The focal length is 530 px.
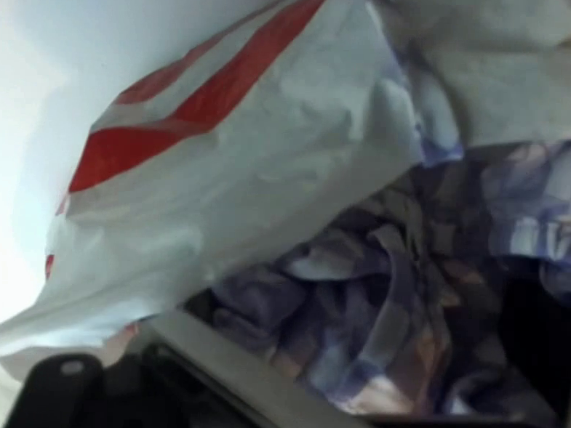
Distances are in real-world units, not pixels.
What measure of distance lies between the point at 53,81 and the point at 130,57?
39 mm

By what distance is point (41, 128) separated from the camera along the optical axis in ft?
0.828

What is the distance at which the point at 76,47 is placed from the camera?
223mm

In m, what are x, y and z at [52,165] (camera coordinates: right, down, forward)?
(-0.119, -0.025, 0.268)

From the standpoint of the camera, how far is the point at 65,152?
263 millimetres

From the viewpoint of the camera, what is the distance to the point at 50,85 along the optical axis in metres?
0.235

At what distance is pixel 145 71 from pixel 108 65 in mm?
16

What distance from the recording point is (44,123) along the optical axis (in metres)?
0.250

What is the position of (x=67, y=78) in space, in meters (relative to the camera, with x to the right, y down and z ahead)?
(-0.097, -0.060, 0.233)

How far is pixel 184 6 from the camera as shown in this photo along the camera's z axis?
0.211 metres

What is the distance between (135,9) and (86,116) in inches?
2.39

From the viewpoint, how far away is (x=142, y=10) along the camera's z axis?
0.212m

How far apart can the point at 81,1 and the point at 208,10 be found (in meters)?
0.050

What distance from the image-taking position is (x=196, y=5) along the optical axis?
0.692 feet

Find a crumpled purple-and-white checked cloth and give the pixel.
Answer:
(564, 198)

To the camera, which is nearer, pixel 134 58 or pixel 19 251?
pixel 134 58
